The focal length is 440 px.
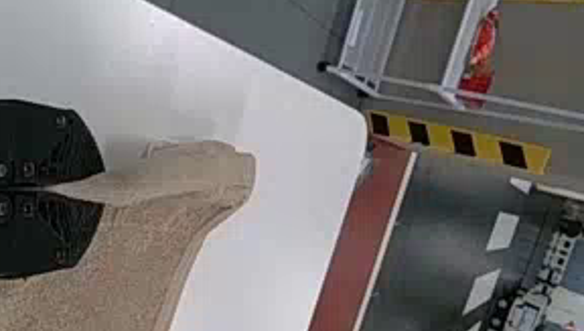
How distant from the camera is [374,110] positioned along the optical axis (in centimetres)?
207.9

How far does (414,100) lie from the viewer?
6.378ft

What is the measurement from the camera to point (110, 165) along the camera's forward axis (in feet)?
0.733

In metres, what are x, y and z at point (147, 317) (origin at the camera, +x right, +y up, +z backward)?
(-0.089, -0.093, -0.258)

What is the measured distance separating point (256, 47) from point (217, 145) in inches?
51.79

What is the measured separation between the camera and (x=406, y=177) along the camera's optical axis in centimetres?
288.1

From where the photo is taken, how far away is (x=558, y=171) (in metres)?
1.686

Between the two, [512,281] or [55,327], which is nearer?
[55,327]

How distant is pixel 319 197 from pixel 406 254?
3162mm

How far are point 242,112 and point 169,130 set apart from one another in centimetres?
6.0

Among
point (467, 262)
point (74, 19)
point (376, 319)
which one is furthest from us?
point (467, 262)

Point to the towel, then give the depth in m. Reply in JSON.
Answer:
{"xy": [65, 323], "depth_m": 0.213}

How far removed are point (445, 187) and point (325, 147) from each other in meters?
3.519

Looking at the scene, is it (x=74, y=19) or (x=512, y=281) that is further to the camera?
(x=512, y=281)

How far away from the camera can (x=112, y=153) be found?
0.223m

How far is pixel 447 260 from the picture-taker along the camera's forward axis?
4390 millimetres

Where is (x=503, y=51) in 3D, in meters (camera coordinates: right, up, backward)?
(0.824, 0.443, -1.820)

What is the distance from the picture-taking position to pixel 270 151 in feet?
1.080
